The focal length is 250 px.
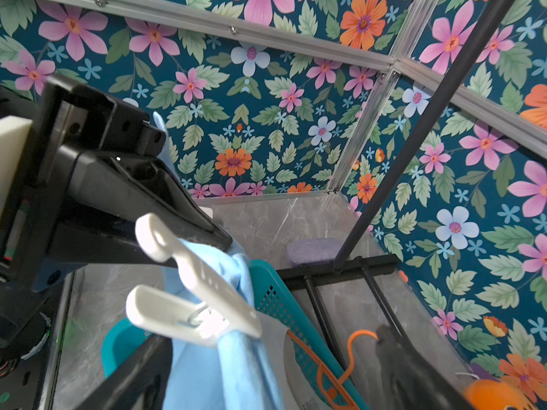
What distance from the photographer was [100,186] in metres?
0.11

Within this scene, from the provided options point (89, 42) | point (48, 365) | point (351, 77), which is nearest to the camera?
point (48, 365)

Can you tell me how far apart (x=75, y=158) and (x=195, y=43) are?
46.2cm

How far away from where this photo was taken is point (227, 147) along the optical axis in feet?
2.15

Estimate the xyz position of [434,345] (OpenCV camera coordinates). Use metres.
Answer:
(0.348, 0.283, 0.563)

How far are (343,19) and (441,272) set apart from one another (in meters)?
0.57

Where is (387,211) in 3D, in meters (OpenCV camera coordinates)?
(0.315, 0.016, 0.707)

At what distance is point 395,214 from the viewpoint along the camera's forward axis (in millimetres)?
689

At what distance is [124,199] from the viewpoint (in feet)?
0.39

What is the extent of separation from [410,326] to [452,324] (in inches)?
3.42

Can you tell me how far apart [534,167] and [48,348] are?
2.690 feet

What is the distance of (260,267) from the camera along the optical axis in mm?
452

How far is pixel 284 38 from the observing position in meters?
0.51

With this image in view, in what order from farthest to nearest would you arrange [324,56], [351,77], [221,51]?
1. [351,77]
2. [324,56]
3. [221,51]

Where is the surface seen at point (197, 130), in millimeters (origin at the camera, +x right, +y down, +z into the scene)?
(-182, -169, 595)

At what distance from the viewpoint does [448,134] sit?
550 millimetres

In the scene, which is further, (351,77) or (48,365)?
(351,77)

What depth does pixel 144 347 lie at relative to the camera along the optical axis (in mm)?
87

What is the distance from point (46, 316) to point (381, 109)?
838mm

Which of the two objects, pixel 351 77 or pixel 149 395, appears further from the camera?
pixel 351 77

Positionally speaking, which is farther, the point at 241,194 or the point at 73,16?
the point at 241,194

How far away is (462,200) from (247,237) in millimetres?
478

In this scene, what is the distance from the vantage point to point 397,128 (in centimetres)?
66.6
